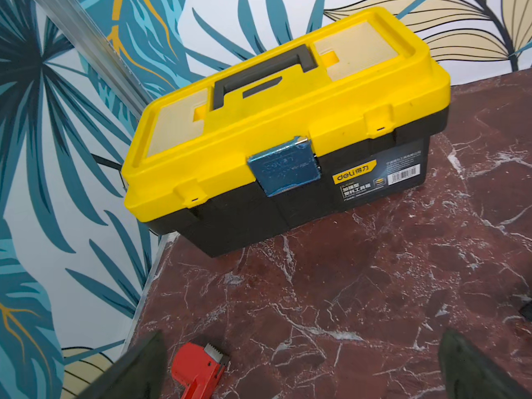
> What offset, measured in the gripper's frame, separates the fingertips from the slim handle located at (x=298, y=55)?
0.1 inches to the left, 2.7 inches up and 11.8 inches forward
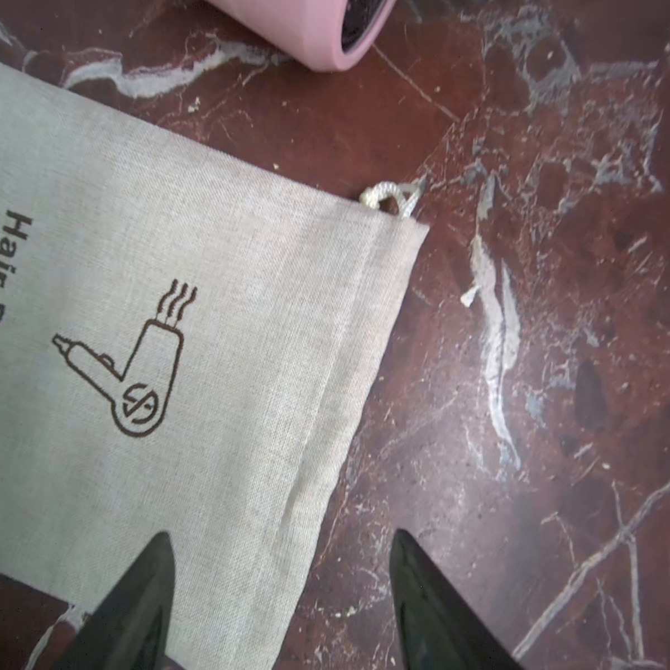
> What offset, measured in the gripper's frame, separates the fingertips from the pale pink hair dryer?
0.7 inches to the right, 4.6 inches up and 4.0 inches forward
